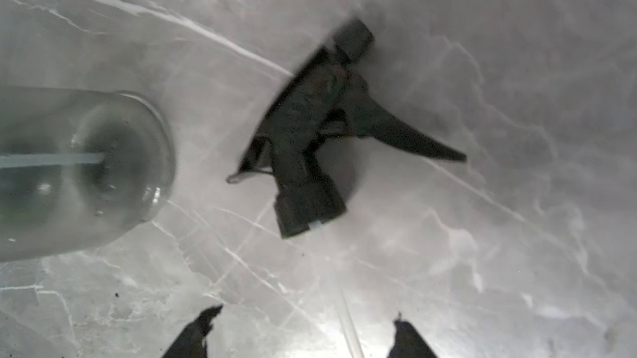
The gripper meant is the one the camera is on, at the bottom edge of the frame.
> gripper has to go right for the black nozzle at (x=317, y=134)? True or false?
true
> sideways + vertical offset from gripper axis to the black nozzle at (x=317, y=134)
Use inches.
right 0.5 and up 1.0
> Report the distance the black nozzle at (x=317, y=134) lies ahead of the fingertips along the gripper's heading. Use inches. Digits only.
3.0
